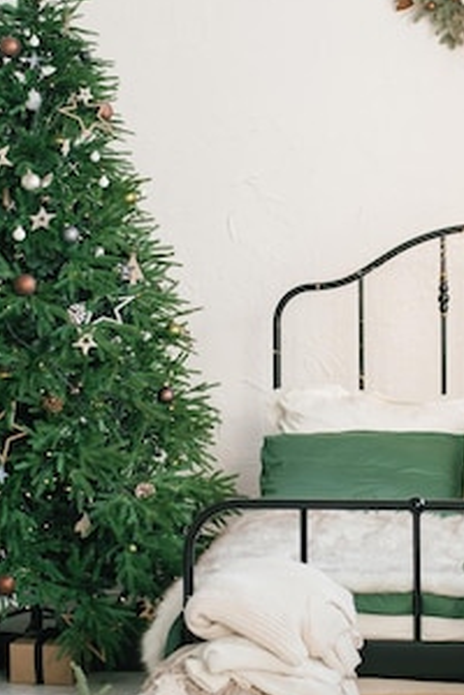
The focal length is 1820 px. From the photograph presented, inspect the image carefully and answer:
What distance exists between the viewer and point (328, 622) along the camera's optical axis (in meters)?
3.61

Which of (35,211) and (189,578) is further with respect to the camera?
(35,211)

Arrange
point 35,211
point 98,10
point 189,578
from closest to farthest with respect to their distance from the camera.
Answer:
1. point 189,578
2. point 35,211
3. point 98,10

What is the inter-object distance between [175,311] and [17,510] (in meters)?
0.71

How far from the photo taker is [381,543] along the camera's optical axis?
4164mm

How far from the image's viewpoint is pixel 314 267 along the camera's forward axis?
5451 mm

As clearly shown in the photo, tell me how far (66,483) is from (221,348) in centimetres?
90

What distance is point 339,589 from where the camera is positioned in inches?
148

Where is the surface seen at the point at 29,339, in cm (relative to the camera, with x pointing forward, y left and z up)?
(472, 52, 2)

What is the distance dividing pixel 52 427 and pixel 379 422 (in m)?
0.96

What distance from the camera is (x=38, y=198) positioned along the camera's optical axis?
184 inches

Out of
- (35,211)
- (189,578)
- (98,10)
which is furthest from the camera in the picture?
(98,10)

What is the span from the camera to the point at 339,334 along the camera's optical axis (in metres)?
5.44

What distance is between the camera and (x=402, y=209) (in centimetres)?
540

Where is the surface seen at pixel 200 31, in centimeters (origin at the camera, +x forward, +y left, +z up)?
(548, 10, 96)

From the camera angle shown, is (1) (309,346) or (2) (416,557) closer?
(2) (416,557)

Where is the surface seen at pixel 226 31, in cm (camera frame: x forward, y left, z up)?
(547, 2, 96)

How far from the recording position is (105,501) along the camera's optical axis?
468cm

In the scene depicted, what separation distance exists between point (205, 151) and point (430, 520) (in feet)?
5.18

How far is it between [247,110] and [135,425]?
1168 millimetres

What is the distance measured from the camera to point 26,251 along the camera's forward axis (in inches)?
185

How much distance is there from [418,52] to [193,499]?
1.52 meters
